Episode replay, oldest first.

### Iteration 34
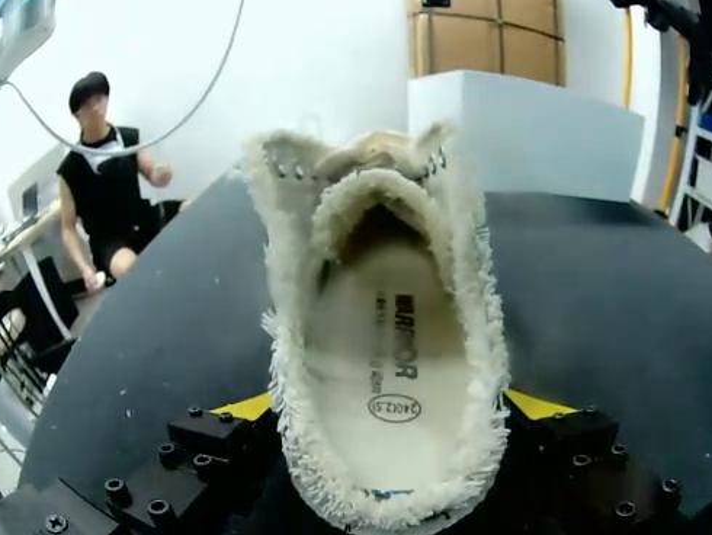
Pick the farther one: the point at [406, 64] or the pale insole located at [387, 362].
the point at [406, 64]

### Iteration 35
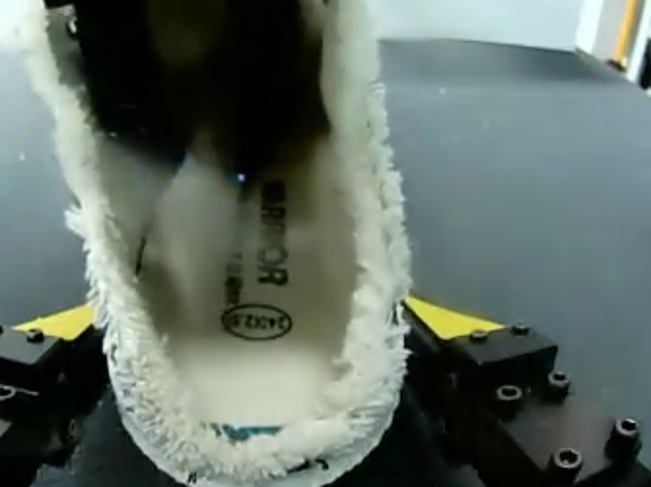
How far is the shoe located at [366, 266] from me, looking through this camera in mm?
87 millimetres
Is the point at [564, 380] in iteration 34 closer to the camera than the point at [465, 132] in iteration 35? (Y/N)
Y
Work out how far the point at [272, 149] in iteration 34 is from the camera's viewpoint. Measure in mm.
119 millimetres
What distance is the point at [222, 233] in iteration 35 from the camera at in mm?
119 millimetres
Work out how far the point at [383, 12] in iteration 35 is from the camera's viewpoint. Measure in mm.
307 millimetres
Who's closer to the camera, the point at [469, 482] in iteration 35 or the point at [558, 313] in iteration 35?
the point at [469, 482] in iteration 35
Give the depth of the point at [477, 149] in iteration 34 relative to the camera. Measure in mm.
301 millimetres
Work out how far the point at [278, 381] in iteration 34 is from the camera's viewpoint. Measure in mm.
80 millimetres
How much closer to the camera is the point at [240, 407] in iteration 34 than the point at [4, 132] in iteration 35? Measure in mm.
99 millimetres
